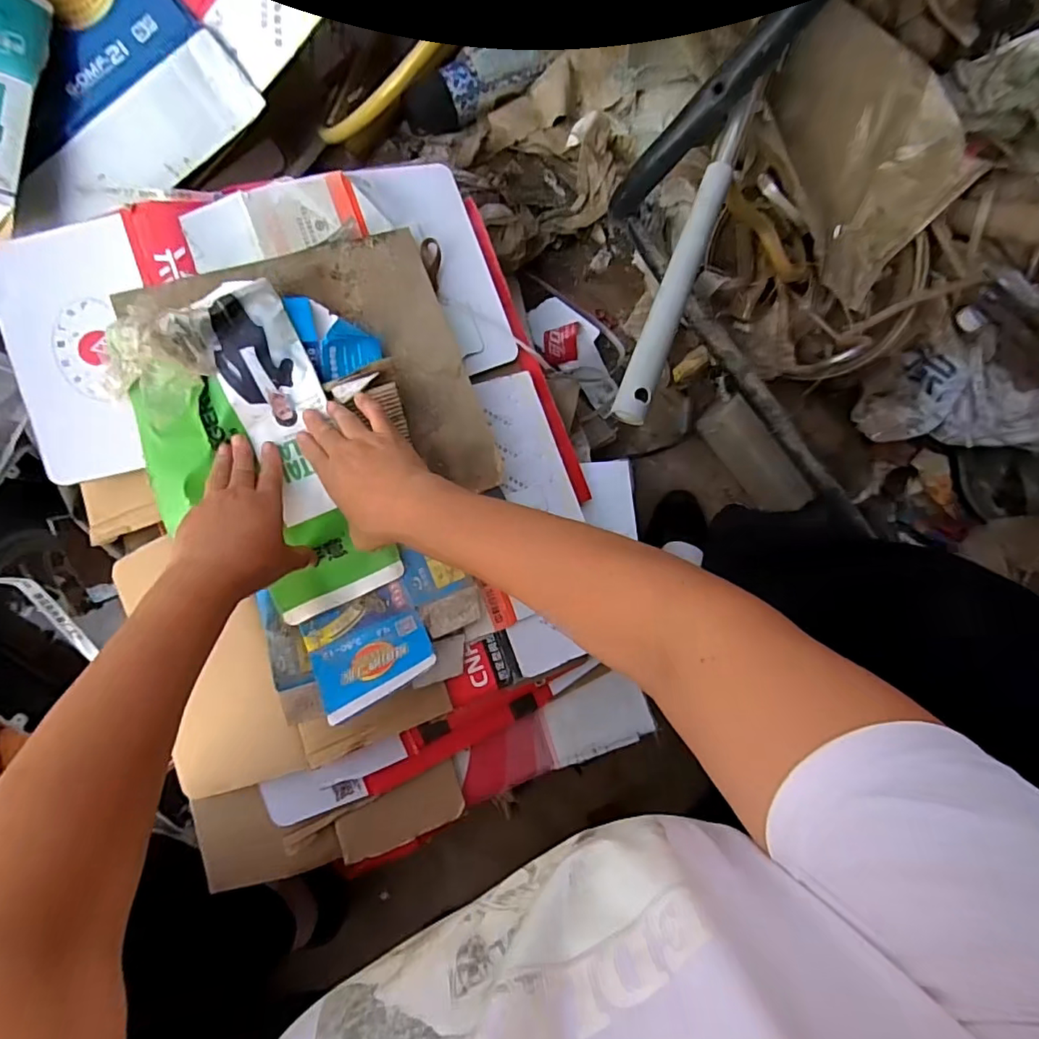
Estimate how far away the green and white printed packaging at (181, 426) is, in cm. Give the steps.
Edge pixels: (157, 310), (301, 624)
Real size ≈ 32.0 cm
Size in pixels = √((301 − 157)² + (624 − 310)²) = 345 px
Focal length ≈ 550 px
Depth = focal length × real size / size in pixels = 550 × 32.0 / 345 = 51.0 cm
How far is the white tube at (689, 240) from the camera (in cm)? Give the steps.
Edge pixels: (753, 86), (625, 425)
Real size ≈ 33.2 cm
Size in pixels = √((753 − 625)² + (425 − 86)²) = 362 px
Depth = focal length × real size / size in pixels = 550 × 33.2 / 362 = 50.4 cm
